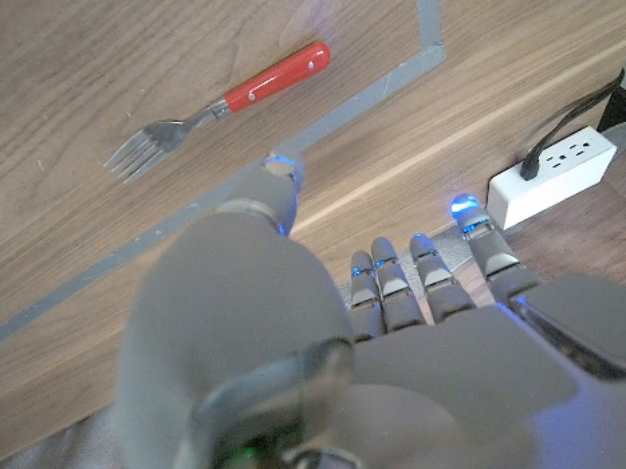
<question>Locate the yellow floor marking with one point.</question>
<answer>not in this picture</answer>
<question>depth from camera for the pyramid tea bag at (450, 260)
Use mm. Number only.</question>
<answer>not found</answer>
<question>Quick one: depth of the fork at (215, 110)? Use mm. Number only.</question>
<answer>244</answer>
